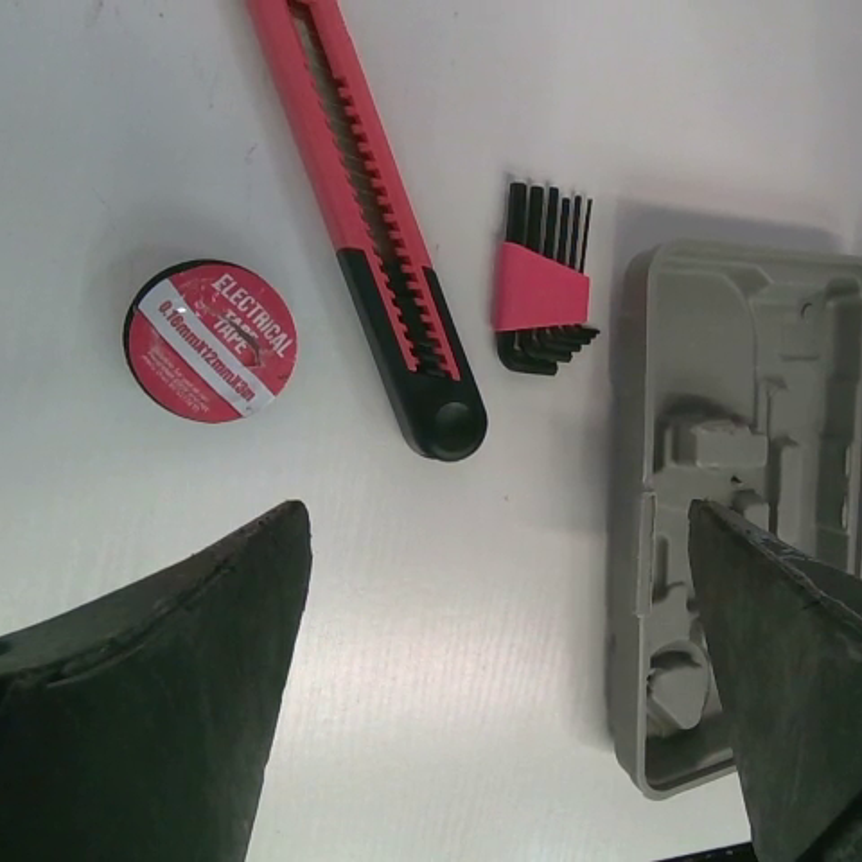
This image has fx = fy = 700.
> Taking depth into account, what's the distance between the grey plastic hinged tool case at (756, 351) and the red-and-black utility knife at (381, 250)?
6.1 inches
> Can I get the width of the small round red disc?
1.6 inches
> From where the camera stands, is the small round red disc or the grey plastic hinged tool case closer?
The small round red disc
